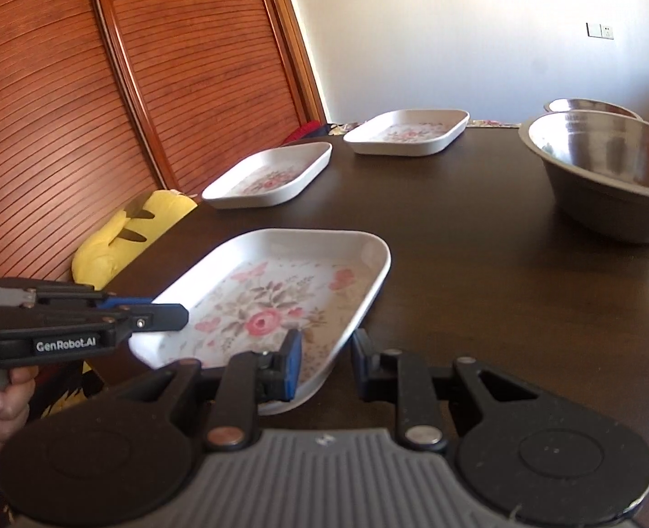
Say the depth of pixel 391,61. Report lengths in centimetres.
183.1 centimetres
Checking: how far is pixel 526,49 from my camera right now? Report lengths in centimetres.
135.1 centimetres
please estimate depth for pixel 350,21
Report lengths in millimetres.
1766 millimetres
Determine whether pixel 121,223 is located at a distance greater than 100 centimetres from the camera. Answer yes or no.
No
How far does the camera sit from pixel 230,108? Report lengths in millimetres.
1010 millimetres
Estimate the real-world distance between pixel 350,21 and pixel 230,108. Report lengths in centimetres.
138.5 centimetres
